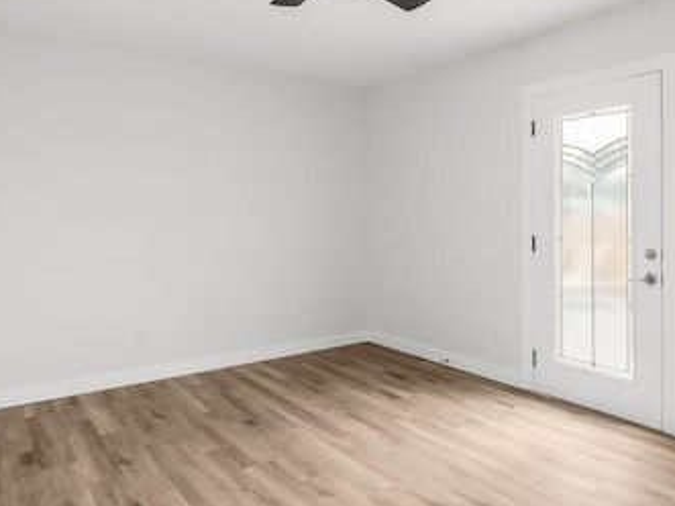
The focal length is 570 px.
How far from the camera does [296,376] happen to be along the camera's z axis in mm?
4796

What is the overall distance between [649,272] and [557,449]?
3.88 feet

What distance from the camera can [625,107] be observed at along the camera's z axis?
10.8 ft

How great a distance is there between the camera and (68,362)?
4.66 meters

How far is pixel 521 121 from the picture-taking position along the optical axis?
13.3ft

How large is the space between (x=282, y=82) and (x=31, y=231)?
2.35 metres

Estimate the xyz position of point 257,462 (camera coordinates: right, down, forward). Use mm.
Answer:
(-385, 1097, 3223)

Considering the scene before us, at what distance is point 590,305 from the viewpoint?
12.0 feet

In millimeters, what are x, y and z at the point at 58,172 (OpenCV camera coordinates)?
(-1987, -611, 4540)

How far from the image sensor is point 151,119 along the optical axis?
4826 millimetres

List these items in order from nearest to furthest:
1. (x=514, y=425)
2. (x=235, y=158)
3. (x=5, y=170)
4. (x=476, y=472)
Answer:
(x=476, y=472), (x=514, y=425), (x=5, y=170), (x=235, y=158)

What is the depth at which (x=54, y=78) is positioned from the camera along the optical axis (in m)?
4.48

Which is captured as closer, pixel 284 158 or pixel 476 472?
pixel 476 472

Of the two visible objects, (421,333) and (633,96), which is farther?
(421,333)

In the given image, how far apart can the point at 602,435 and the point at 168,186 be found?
374 cm

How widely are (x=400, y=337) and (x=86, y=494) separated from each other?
310 centimetres

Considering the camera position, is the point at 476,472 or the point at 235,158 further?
the point at 235,158

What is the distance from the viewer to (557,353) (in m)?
3.90

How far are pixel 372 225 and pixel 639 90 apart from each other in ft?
10.3

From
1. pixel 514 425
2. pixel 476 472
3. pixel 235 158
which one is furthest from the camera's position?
pixel 235 158

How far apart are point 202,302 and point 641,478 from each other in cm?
363

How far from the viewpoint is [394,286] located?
557 centimetres

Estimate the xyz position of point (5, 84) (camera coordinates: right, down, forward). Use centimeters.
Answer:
(-226, -119, 434)
